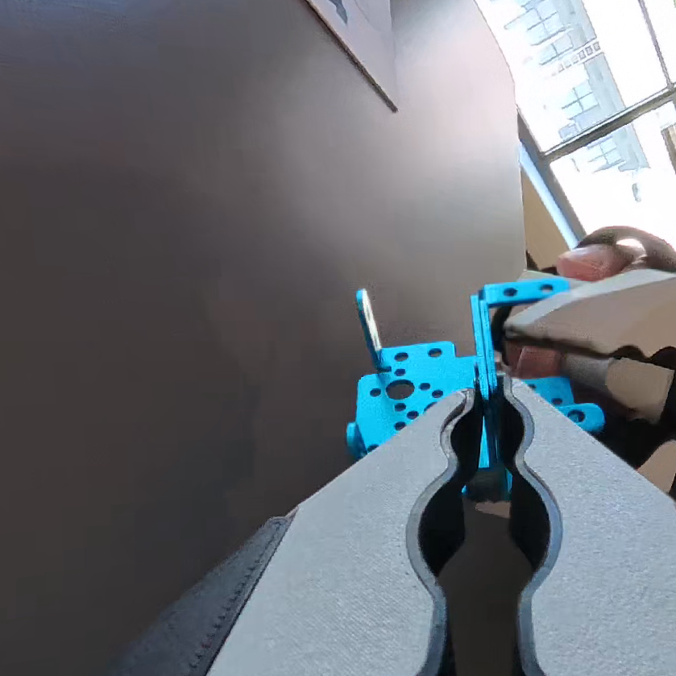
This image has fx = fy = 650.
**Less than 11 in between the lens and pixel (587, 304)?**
yes

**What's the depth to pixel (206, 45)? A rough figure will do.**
10 in

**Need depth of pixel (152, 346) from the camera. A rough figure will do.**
7 in

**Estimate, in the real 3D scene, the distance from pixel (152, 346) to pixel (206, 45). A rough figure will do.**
5 in

